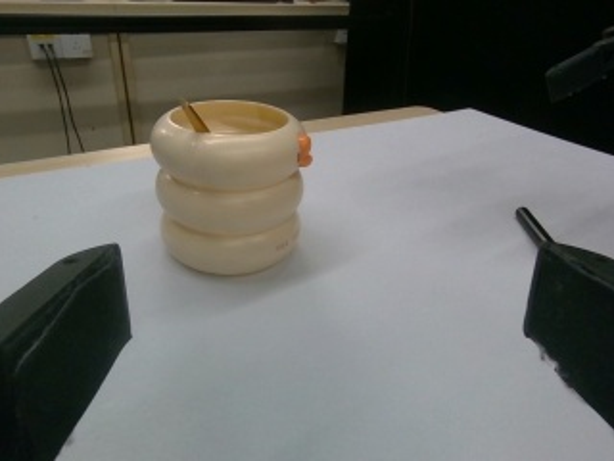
Judging by eye, the cup seen at <229, 189> is 24.6 cm from the camera.
Point <156, 412> sits 19.4 cm from the camera.
Point <102, 166> lies at roughly 41.4 cm from the camera.
The depth gap between point <96, 221> and the farther point <300, 118> is 154.7 cm.
The additional distance from the camera to point <467, 64>, beyond point <542, 279>, is 121.7 cm.
Point <307, 112> is at a depth of 189.2 cm.
